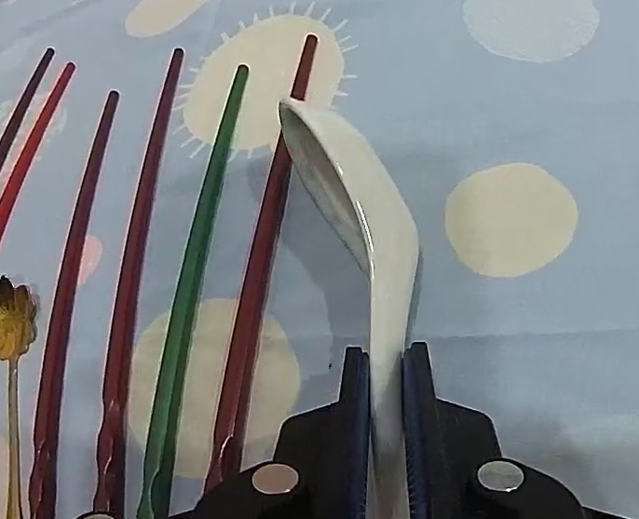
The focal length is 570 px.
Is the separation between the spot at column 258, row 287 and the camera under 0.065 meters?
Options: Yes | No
No
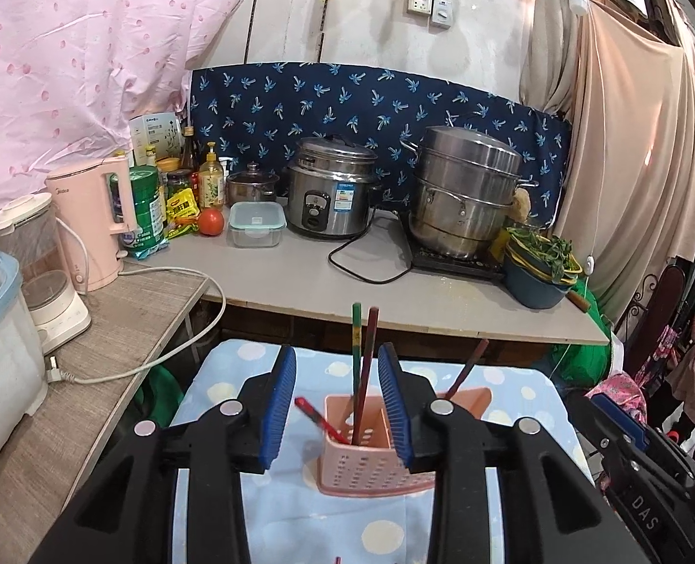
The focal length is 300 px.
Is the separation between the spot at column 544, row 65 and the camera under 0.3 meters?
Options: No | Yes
No
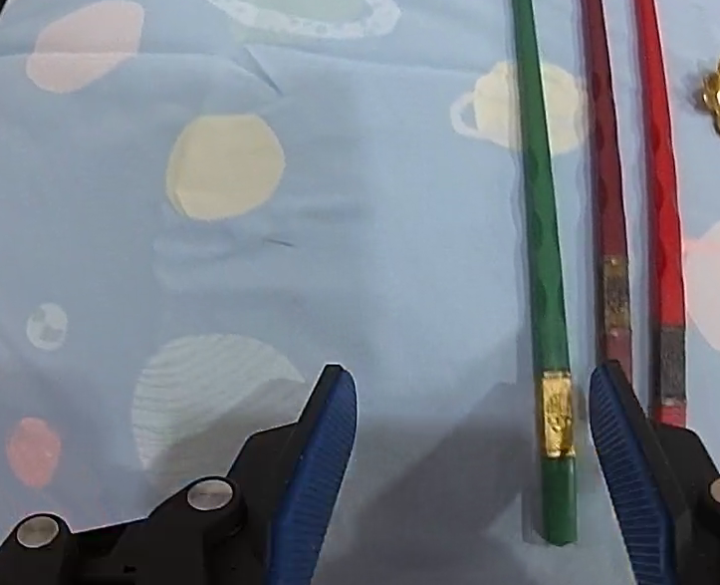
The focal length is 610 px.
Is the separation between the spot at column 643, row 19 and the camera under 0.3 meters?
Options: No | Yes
Yes
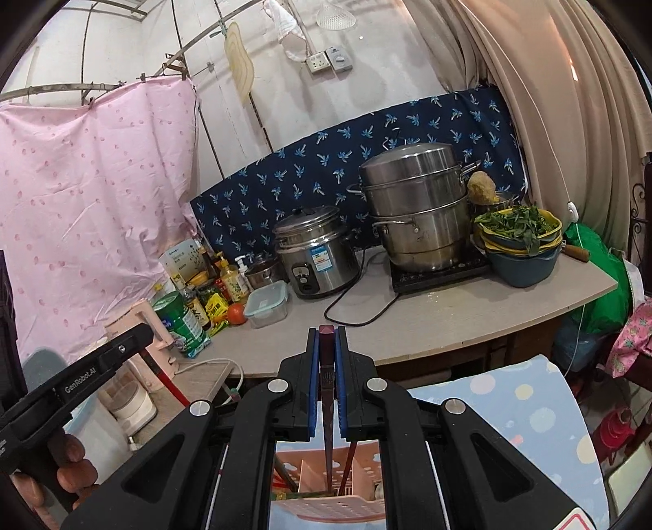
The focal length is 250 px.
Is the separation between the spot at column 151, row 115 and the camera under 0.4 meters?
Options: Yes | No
No
